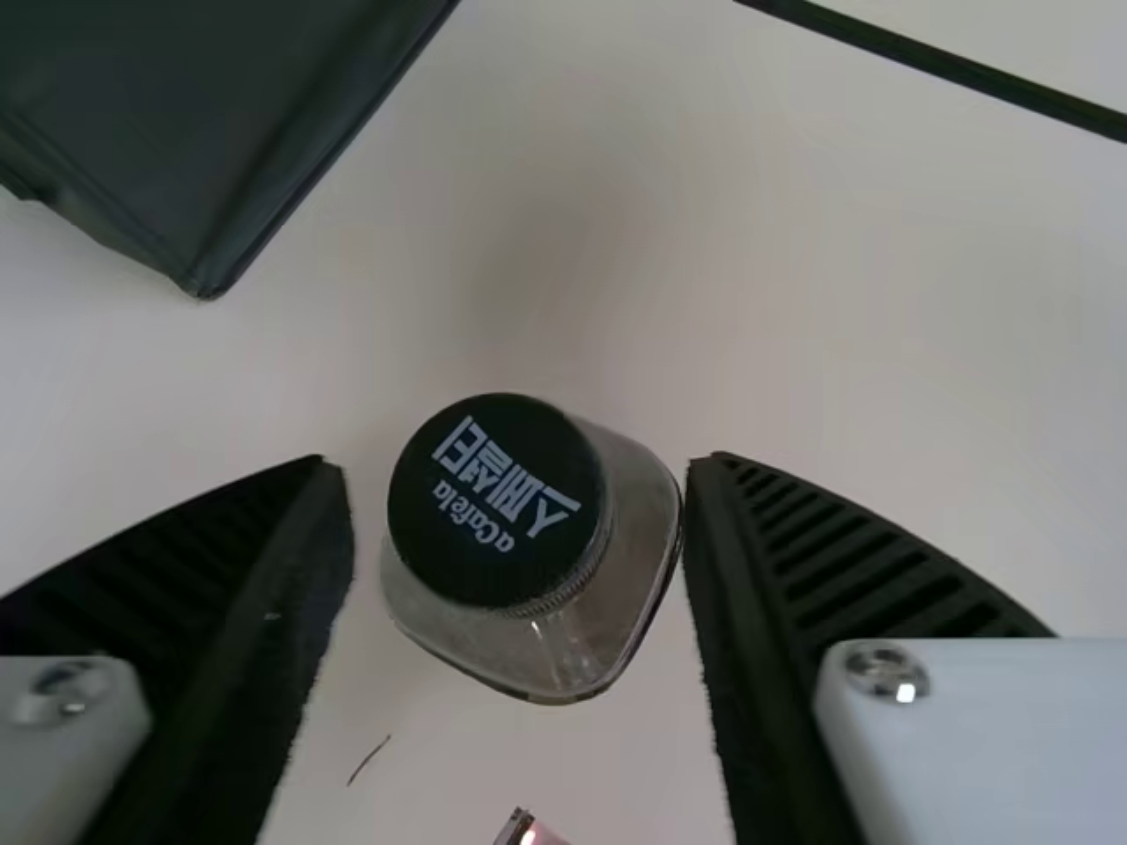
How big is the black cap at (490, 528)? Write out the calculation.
Physical size ≈ 3.7 cm
Edge pixels: (475, 604), (517, 395)
Size in pixels = √((517 − 475)² + (604 − 395)²) = 213 px
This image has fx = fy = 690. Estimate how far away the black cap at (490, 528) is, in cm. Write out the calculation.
Depth = focal length × physical size / size in pixels = 690 × 3.7 / 213 = 12.0 cm
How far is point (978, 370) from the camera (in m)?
0.286
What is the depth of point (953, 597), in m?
0.082
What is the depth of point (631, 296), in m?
0.306
